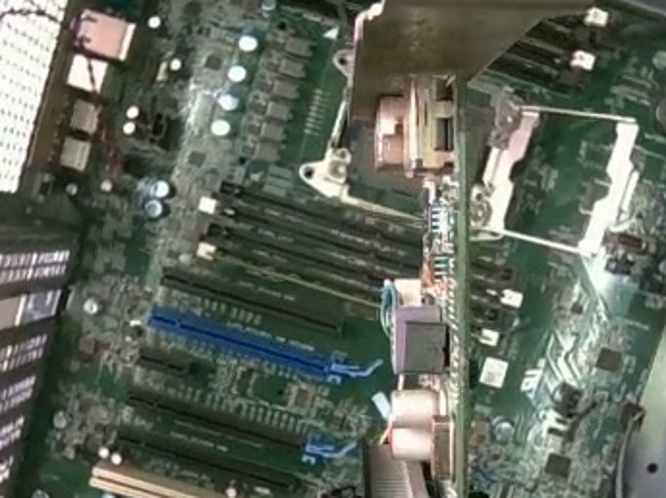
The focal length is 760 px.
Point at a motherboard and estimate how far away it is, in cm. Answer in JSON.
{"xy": [219, 394], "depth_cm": 37.4}
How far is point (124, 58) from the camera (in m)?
0.331
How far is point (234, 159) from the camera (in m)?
0.365
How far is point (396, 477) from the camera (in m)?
0.140
